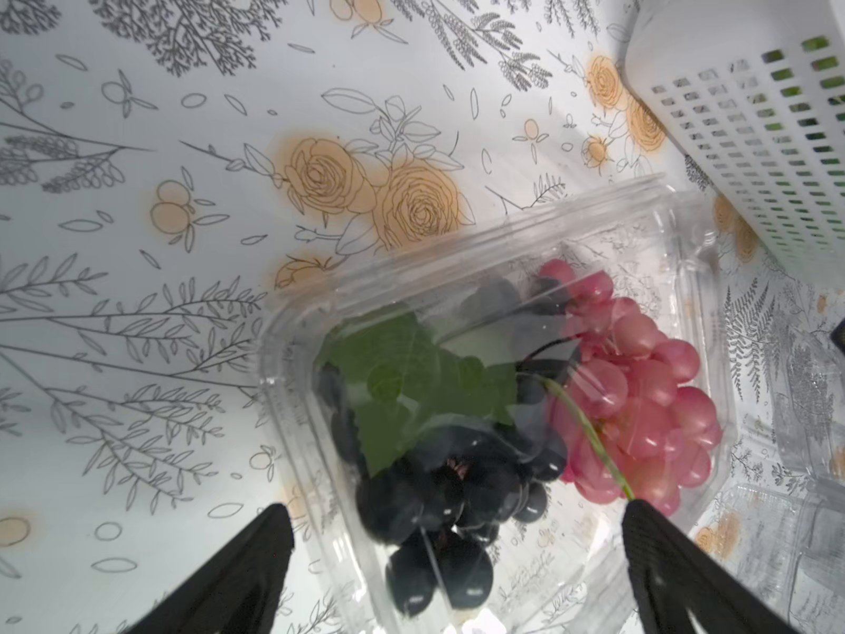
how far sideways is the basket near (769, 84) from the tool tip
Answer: right: 0.143 m
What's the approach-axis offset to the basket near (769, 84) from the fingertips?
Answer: 0.124 m
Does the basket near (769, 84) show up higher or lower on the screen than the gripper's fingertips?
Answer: higher
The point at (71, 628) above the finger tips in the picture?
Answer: no
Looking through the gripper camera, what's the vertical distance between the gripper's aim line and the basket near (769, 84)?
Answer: up: 0.102 m
